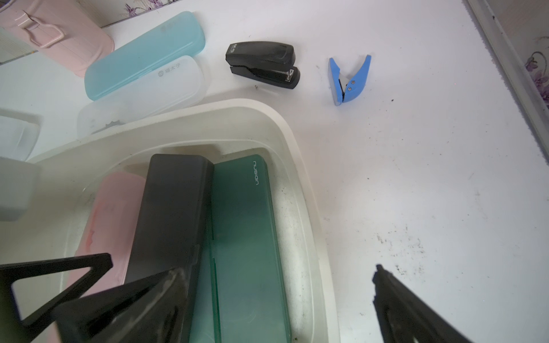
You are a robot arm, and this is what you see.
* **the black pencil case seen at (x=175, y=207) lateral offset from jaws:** left: 11 cm
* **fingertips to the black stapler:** left: 2 cm, up: 9 cm, forward: 22 cm
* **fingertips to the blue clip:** right: 9 cm, up: 7 cm, forward: 19 cm
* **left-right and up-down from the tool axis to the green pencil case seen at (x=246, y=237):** left: 3 cm, down: 7 cm
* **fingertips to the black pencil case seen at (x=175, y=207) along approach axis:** 11 cm
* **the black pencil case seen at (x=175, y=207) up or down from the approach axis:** down
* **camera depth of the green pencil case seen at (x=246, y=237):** 22 cm
